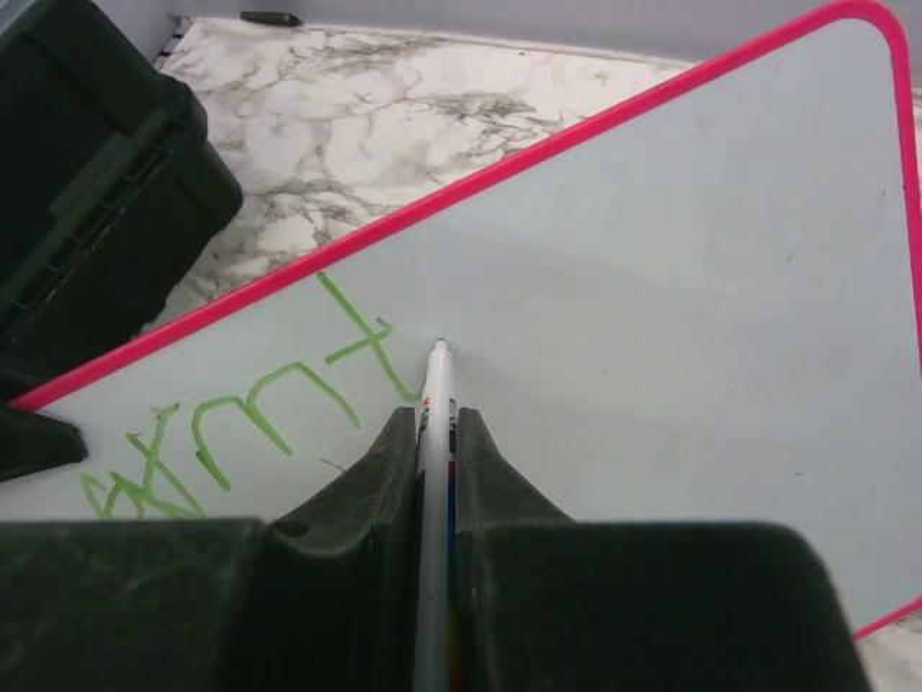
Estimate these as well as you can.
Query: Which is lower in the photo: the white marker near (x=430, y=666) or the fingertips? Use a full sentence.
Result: The white marker near (x=430, y=666) is lower in the photo.
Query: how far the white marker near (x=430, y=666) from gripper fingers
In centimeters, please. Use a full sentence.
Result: Measured from the fingertips, the white marker near (x=430, y=666) is 7 cm away.
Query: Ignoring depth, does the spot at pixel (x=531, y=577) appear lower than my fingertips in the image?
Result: Yes.
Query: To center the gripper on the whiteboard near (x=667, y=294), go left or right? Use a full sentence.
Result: To grasp the whiteboard near (x=667, y=294), the jaws have to slide right.
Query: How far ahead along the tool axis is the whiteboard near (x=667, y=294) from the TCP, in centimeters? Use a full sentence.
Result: Only counting the approach direction, the whiteboard near (x=667, y=294) is forward of the fingertip plane by 6 cm.
